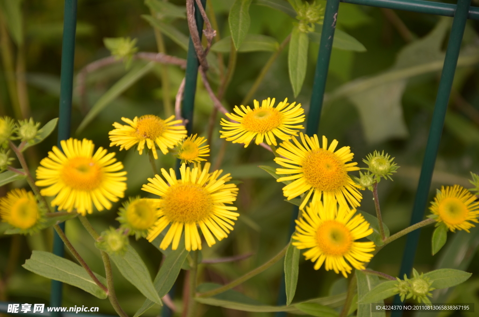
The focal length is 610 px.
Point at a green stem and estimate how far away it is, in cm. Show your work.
Location: (245, 276)
Edges: (198, 297), (288, 246)
Size in the image = sqrt((288 - 198)^2 + (297 - 246)^2) = 103 px
Real size ≈ 3.6 cm
Distance = focal length * real size / size in the image = 610 * 3.6 / 103 = 21.3 cm
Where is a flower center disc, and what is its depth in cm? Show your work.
Location: (186, 203)
Edges: (160, 203), (213, 204)
Size in the image = sqrt((213 - 160)^2 + (204 - 203)^2) = 53 px
Real size ≈ 1.7 cm
Distance = focal length * real size / size in the image = 610 * 1.7 / 53 = 19.6 cm
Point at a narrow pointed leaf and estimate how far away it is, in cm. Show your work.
Location: (64, 272)
Edges: (30, 258), (106, 294)
Size in the image = sqrt((106 - 30)^2 + (294 - 258)^2) = 84 px
Real size ≈ 2.9 cm
Distance = focal length * real size / size in the image = 610 * 2.9 / 84 = 21.1 cm
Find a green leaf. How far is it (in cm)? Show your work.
Location: (256, 306)
Edges: (194, 298), (341, 304)
Size in the image = sqrt((341 - 194)^2 + (304 - 298)^2) = 147 px
Real size ≈ 5.4 cm
Distance = focal length * real size / size in the image = 610 * 5.4 / 147 = 22.4 cm
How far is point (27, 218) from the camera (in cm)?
17.3
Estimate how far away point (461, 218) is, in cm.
19.2
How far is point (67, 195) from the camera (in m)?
0.179
